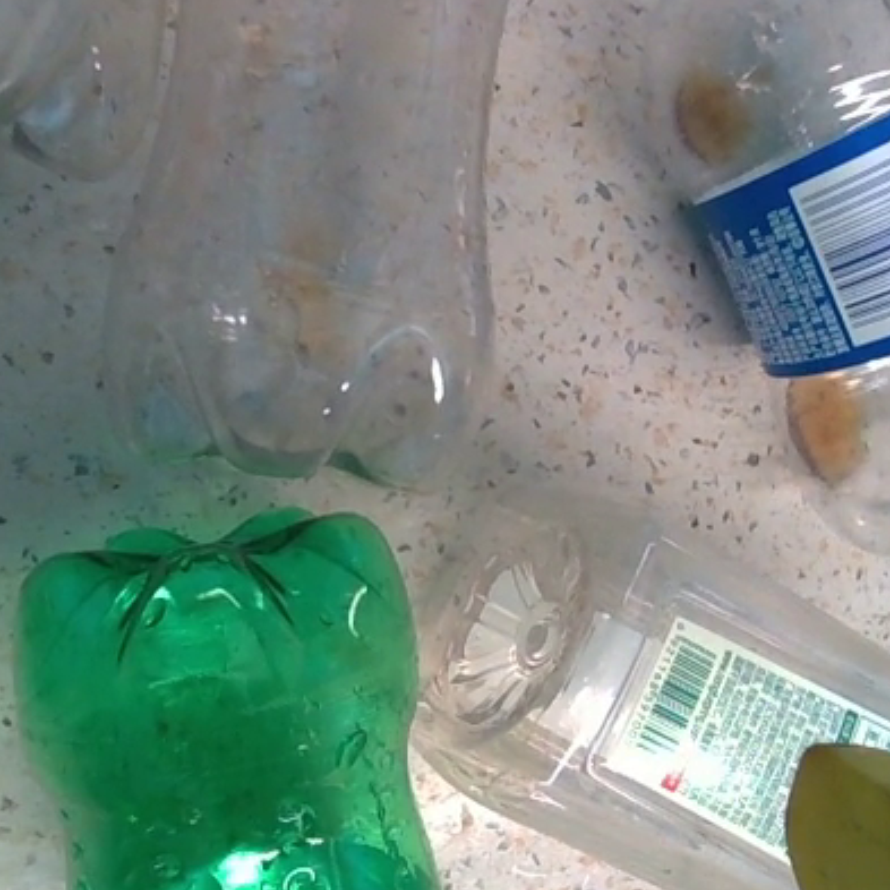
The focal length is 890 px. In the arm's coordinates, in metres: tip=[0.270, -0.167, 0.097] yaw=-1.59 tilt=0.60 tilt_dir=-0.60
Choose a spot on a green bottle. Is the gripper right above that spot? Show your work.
Green bottle: at (218, 691)
Spot straight below the gripper: (304, 714)
Gap right in the picture: about -0.012 m
Gap up in the picture: about 0.004 m
Picture right, in the arm's axes = (cos(yaw), sin(yaw)) = (cos(-1.59), sin(-1.59)) = (-0.019, -1.000)
Picture up, in the arm's axes = (-sin(yaw), cos(yaw)) = (1.000, -0.019)
Move = gap right * picture right + gap up * picture up = -0.012 * (-0.019, -1.000) + 0.004 * (1.000, -0.019) = (0.004, 0.012) m
New position = tip + move = (0.270, -0.167) + (0.004, 0.012) = (0.274, -0.155) m
Length of the move = sqrt(0.004^2 + 0.012^2) = 0.013 m
Lined up (within 0.02 m)? 0.013 < 0.02, so yes
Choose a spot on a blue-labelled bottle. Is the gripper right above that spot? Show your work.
Blue-labelled bottle: at (832, 127)
Spot straight below the gripper: (304, 714)
Gap right in the picture: about 0.097 m
Gap up in the picture: about 0.097 m
Picture right, in the arm's axes = (cos(yaw), sin(yaw)) = (cos(-1.59), sin(-1.59)) = (-0.019, -1.000)
Picture up, in the arm's axes = (-sin(yaw), cos(yaw)) = (1.000, -0.019)
Move = gap right * picture right + gap up * picture up = 0.097 * (-0.019, -1.000) + 0.097 * (1.000, -0.019) = (0.095, -0.099) m
New position = tip + move = (0.270, -0.167) + (0.095, -0.099) = (0.365, -0.266) m
Length of the move = sqrt(0.095^2 + (-0.099)^2) = 0.137 m
Lined up (within 0.02 m)? 0.137 >= 0.02, so no
